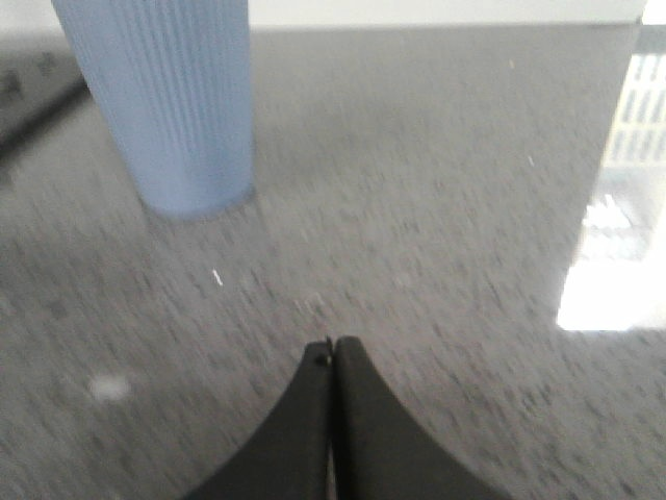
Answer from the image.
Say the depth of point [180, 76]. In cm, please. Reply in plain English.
The camera sees point [180, 76] at a depth of 19.6 cm.
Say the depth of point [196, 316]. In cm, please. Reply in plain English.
The camera sees point [196, 316] at a depth of 19.0 cm.
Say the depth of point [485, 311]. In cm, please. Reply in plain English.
The camera sees point [485, 311] at a depth of 19.0 cm.
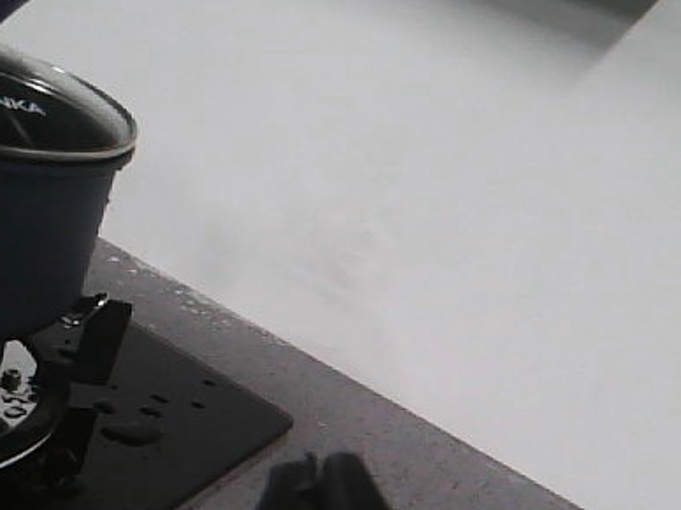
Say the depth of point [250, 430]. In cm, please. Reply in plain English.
The camera sees point [250, 430] at a depth of 47.2 cm.
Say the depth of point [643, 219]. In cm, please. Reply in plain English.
The camera sees point [643, 219] at a depth of 50.8 cm.
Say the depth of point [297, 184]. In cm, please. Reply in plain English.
The camera sees point [297, 184] at a depth of 58.6 cm.
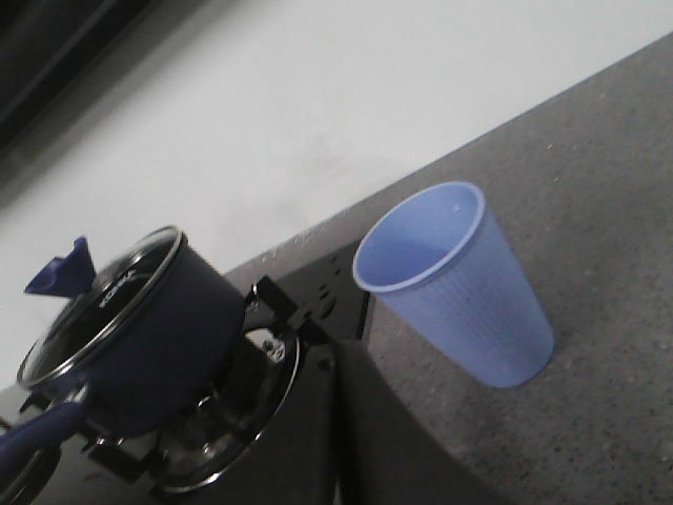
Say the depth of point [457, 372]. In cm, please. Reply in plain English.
The camera sees point [457, 372] at a depth of 32.9 cm.
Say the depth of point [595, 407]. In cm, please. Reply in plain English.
The camera sees point [595, 407] at a depth of 25.7 cm.
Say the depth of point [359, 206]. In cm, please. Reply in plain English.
The camera sees point [359, 206] at a depth of 61.4 cm.
